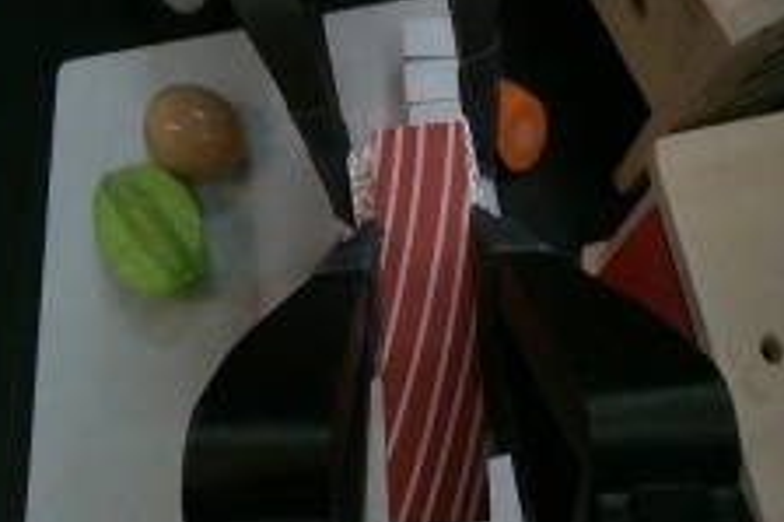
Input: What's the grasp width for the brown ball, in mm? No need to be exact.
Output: about 53 millimetres
